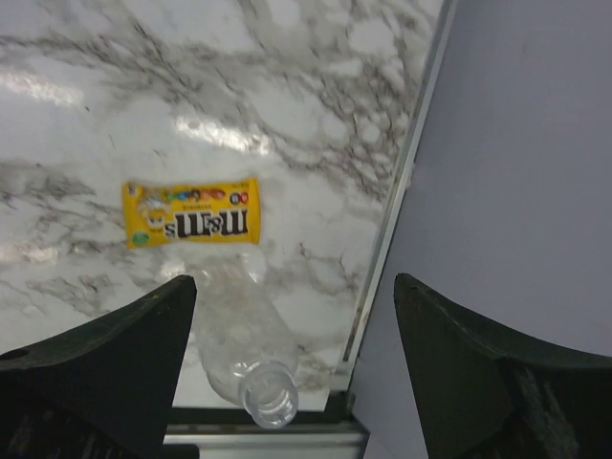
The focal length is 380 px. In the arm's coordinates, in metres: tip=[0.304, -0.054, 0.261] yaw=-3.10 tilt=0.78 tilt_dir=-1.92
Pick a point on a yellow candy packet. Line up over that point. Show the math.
Yellow candy packet: at (222, 212)
Going straight down, the gripper lands at: (219, 216)
Gap right in the picture ≈ 0.003 m
Gap up in the picture ≈ 0.003 m
Picture right, in the arm's axes = (cos(yaw), sin(yaw)) = (cos(-3.10), sin(-3.10)) = (-0.999, -0.042)
Picture up, in the arm's axes = (-sin(yaw), cos(yaw)) = (0.042, -0.999)
Move = gap right × picture right + gap up × picture up = 0.003 × (-0.999, -0.042) + 0.003 × (0.042, -0.999) = (-0.003, -0.003) m
Goal = tip + move = (0.304, -0.054) + (-0.003, -0.003) = (0.301, -0.057) m
Distance to move = √((-0.003)² + (-0.003)²) = 0.004 m
Lined up before the move (within 0.02 m)? 0.004 < 0.02, so yes
